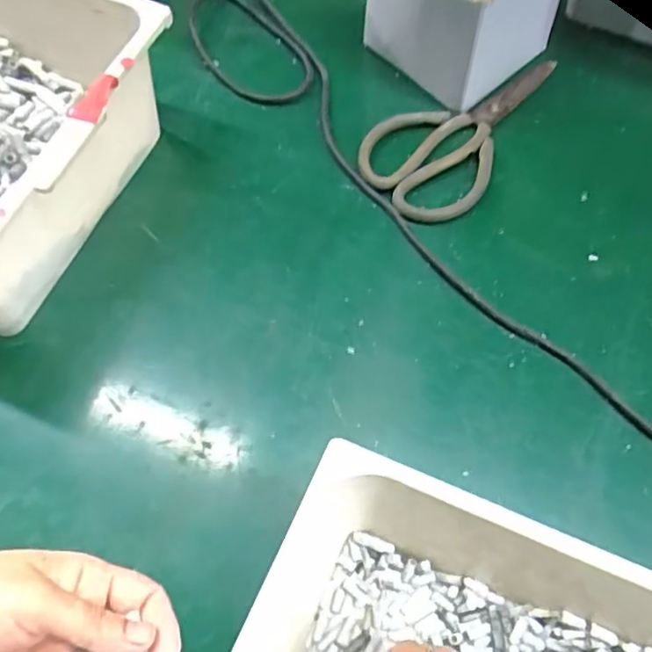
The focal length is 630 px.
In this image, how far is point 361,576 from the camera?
0.403 m

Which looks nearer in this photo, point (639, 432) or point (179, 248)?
point (639, 432)

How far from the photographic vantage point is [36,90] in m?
0.574

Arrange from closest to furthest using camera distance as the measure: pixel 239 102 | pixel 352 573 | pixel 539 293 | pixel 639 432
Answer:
pixel 352 573 < pixel 639 432 < pixel 539 293 < pixel 239 102

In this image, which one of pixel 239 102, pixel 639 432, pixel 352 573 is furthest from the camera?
pixel 239 102

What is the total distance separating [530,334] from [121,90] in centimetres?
34.9

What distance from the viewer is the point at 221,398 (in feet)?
1.559

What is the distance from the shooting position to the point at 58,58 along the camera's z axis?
57.4cm

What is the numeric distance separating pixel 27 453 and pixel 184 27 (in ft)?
1.327

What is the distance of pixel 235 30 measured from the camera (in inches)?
24.04

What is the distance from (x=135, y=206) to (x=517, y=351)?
0.338m

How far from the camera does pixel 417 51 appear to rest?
532 millimetres

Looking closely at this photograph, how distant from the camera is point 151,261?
1.709 ft

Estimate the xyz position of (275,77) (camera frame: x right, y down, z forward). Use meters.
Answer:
(-0.048, -0.235, 0.599)

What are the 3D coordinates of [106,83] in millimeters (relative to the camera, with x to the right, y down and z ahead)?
(-153, -170, 442)

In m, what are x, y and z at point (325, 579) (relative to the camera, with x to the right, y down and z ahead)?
(0.000, 0.157, 0.392)

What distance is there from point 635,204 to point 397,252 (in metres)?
0.211

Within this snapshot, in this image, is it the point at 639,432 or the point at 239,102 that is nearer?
the point at 639,432

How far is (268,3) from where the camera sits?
2.026 feet

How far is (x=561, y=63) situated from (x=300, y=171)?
0.260 metres

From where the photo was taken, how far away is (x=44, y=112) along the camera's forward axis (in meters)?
0.558

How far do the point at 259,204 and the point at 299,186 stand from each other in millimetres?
37

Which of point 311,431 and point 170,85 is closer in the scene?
point 311,431
